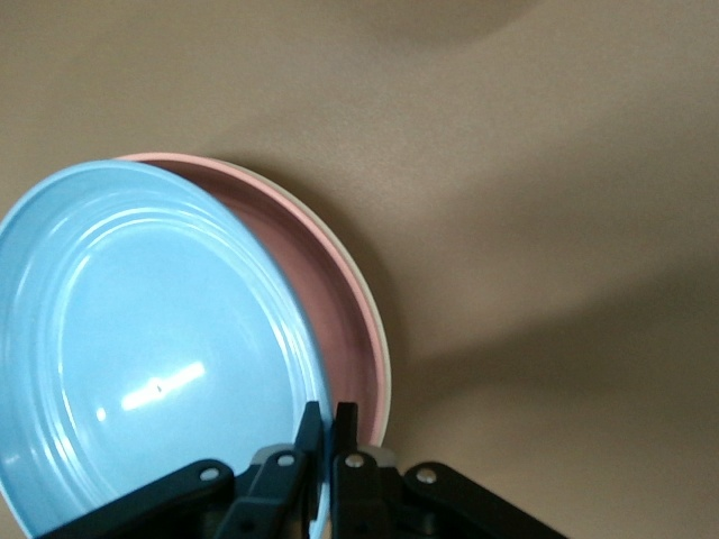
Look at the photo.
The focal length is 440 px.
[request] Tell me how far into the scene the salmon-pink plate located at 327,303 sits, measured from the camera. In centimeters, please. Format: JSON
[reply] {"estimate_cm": 17.2}
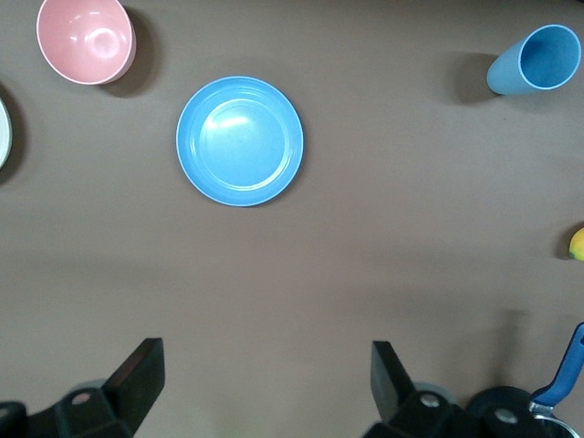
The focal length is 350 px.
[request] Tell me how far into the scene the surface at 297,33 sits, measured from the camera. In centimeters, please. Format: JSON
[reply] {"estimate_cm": 54.2}
